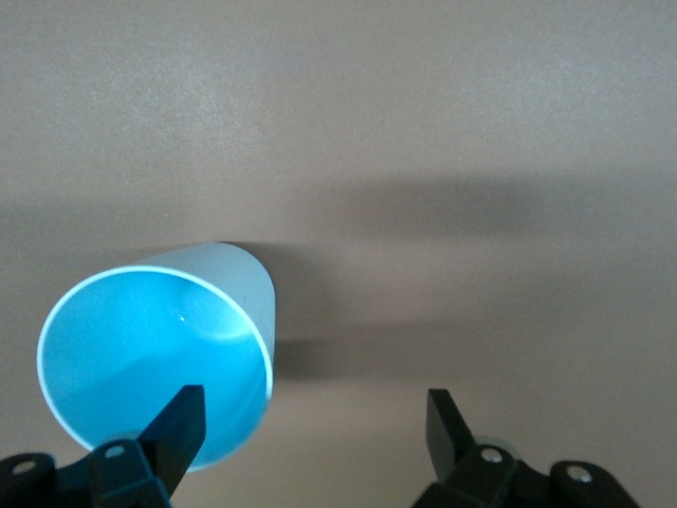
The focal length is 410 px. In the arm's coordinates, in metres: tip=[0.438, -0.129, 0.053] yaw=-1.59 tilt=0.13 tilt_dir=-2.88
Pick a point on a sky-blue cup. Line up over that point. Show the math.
Sky-blue cup: at (156, 325)
Going straight down, the gripper lands at: (318, 348)
Gap right in the picture ≈ -0.077 m
Gap up in the picture ≈ 0.024 m
Picture right, in the arm's axes = (cos(yaw), sin(yaw)) = (cos(-1.59), sin(-1.59)) = (-0.019, -1.000)
Picture up, in the arm's axes = (-sin(yaw), cos(yaw)) = (1.000, -0.019)
Move = gap right · picture right + gap up · picture up = -0.077 · (-0.019, -1.000) + 0.024 · (1.000, -0.019) = (0.025, 0.077) m
New position = tip + move = (0.438, -0.129) + (0.025, 0.077) = (0.463, -0.052) m
Length of the move = √(0.025² + 0.077²) = 0.081 m
Lined up to begin with (within 0.02 m)? 0.081 ≥ 0.02, so no
